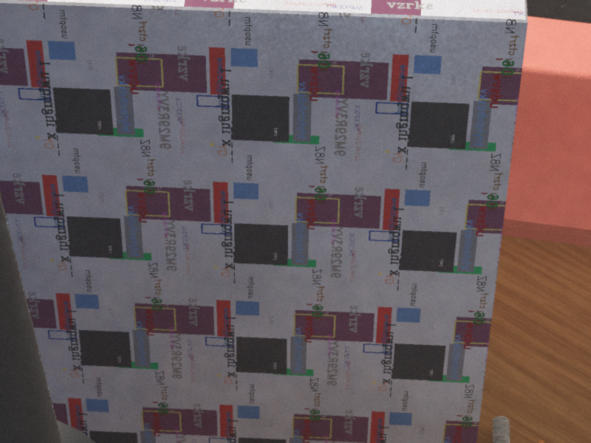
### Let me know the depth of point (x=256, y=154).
67.7 cm

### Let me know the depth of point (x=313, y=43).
64.0 cm

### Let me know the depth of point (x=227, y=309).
73.6 cm

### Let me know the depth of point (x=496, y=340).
89.2 cm

